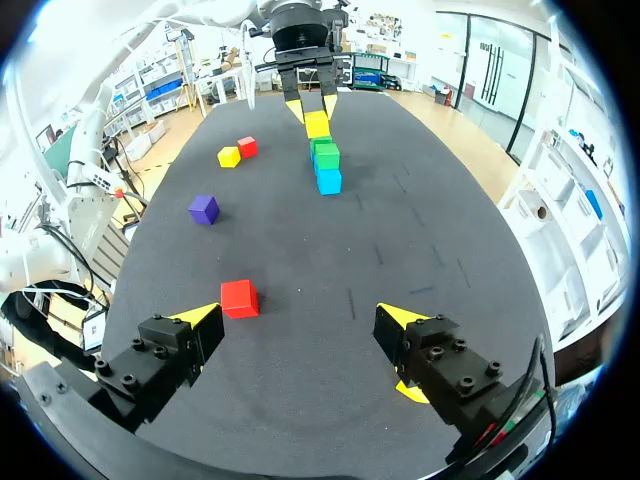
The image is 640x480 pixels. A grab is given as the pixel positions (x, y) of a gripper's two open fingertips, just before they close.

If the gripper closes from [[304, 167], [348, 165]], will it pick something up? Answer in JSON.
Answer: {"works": true}

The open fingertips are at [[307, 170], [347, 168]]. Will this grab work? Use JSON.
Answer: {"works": true}

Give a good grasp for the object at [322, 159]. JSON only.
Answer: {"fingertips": [[310, 170], [344, 167]]}

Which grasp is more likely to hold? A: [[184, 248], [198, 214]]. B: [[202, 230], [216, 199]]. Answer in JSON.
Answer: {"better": "B", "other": "finger_hits_object"}

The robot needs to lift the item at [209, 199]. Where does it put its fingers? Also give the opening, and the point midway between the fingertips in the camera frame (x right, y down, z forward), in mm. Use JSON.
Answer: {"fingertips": [[200, 232], [218, 197]], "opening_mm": 70, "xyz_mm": [-142, -28, 288]}

